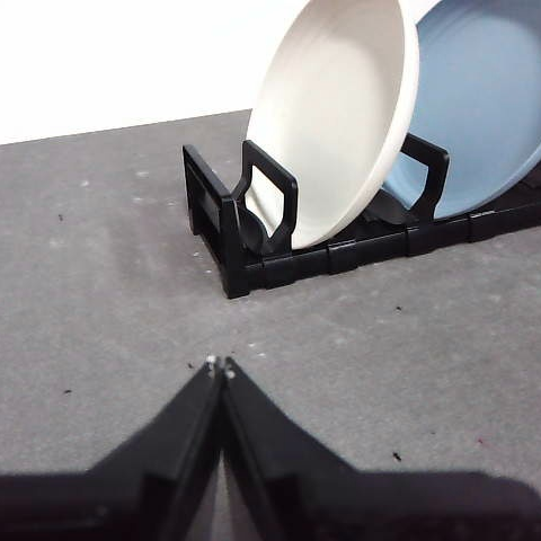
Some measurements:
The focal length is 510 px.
Operator: For alignment with the blue plate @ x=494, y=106, how should the TCP move sideways and vertically in the tool frame?
Robot: 8.4 inches to the right / 2.0 inches up
Operator: What is the projected distance from the fingertips to the blue plate along the approach direction?
Robot: 12.1 inches
Operator: Please say distance from gripper finger tip until the black plate rack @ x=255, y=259.
Robot: 9.7 inches
